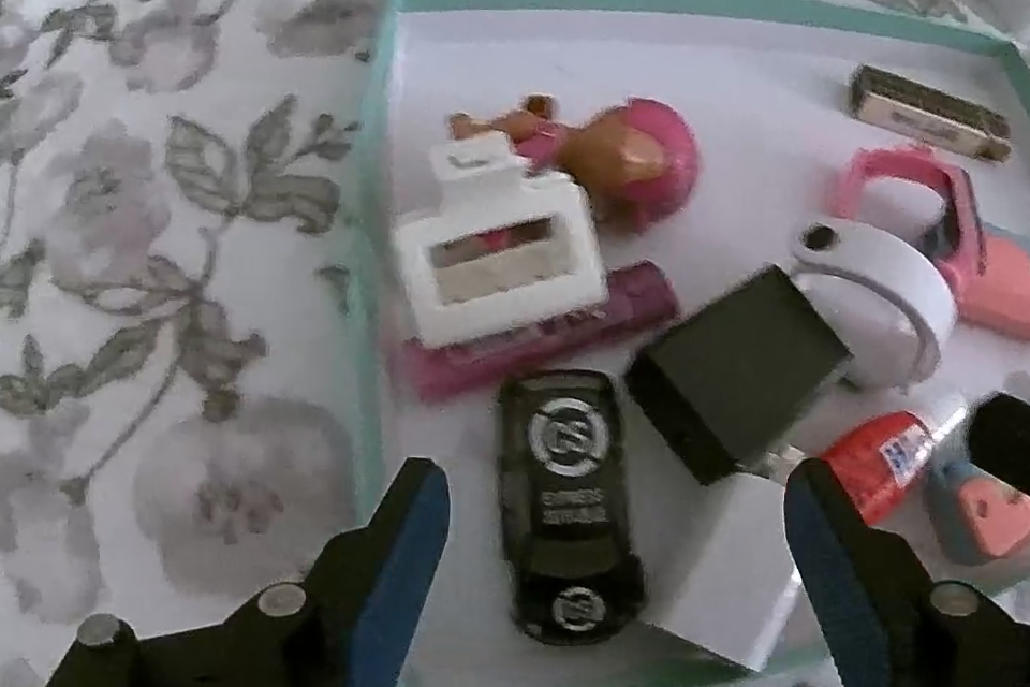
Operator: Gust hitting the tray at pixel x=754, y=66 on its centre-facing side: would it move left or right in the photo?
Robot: right
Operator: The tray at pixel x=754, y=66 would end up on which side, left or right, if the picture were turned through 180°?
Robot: left
